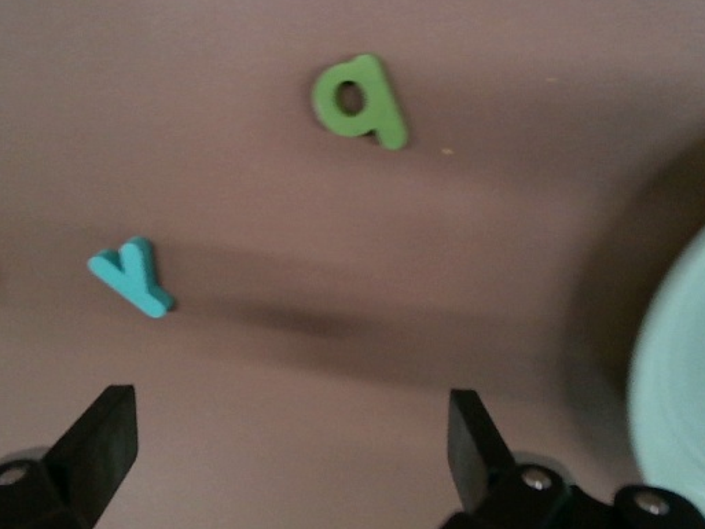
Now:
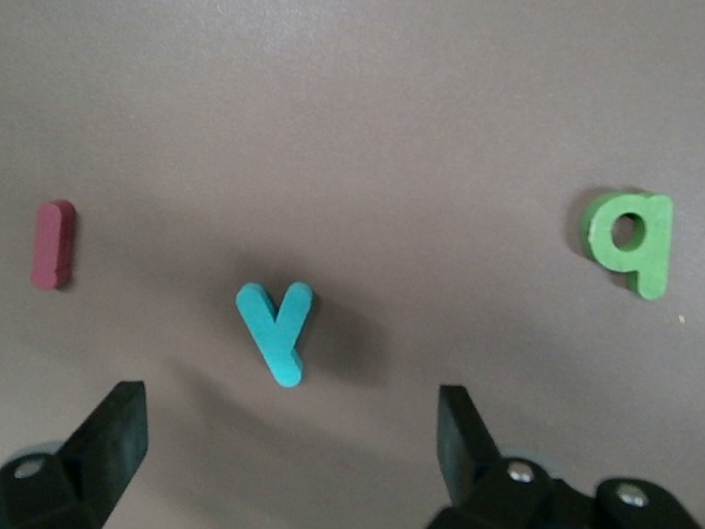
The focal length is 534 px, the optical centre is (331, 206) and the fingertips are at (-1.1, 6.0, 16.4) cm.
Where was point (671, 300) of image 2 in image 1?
[425, 140]
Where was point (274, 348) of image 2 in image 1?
[134, 293]
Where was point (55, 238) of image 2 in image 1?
out of view
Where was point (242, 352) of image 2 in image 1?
[117, 304]
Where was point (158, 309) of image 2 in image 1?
[51, 293]
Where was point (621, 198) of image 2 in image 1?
[330, 72]
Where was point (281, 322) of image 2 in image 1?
[129, 273]
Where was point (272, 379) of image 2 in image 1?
[147, 316]
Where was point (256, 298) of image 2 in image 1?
[103, 262]
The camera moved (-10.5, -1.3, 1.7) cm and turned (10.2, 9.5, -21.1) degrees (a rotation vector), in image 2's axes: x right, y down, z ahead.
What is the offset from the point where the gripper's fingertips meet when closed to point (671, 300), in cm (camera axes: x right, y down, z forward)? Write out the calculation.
Match in image 1: (425, 140)
Lens distortion: small
Without the rotation = (425, 140) rotated by (-10.2, -9.5, 21.1) degrees = (337, 255)
Shift in x = 337 - 671 = -334 px
Pixels from centre = 337 - 331 = 6 px
Depth = (focal length × move right - pixels from centre × move ahead) / shift = (534 × (-10.5) - 6 × 1.7) / (-334) = (-5607 - 10.2) / (-334) = -5617.2 / (-334) = 16.8 cm
Right of the camera = (x - centre x) × depth / focal length = (671 - 331) × 16.8 / 534 = 10.7 cm
Down from the camera = (y - centre y) × depth / focal length = (300 - 206) × 16.8 / 534 = 3.0 cm
Offset = (right, down, depth) - fingertips = (10.7, 3.0, 16.8) - (-1.1, 6.0, 16.4) = (11.8, -3.0, 0.4) cm
Would closing now pinch that exact spot? no
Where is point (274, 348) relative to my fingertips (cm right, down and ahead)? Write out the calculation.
Match in image 1: (134, 293)
Lens distortion: small
Without the rotation = (134, 293) rotated by (-10.2, -9.5, 21.1) degrees = (-21, 299)
Shift in x = -21 - 274 = -295 px
Pixels from centre = -21 - 331 = -352 px
Depth = (focal length × move right - pixels from centre × move ahead) / shift = (534 × (-10.5) - (-352) × 1.7) / (-295) = (-5607 - (-598.4)) / (-295) = -5008.6 / (-295) = 17.0 cm
Right of the camera = (x - centre x) × depth / focal length = (274 - 331) × 17.0 / 534 = -1.8 cm
Down from the camera = (y - centre y) × depth / focal length = (348 - 206) × 17.0 / 534 = 4.5 cm
Offset = (right, down, depth) - fingertips = (-1.8, 4.5, 17.0) - (-1.1, 6.0, 16.4) = (-0.7, -1.5, 0.6) cm
Would closing now pinch that exact spot? maybe
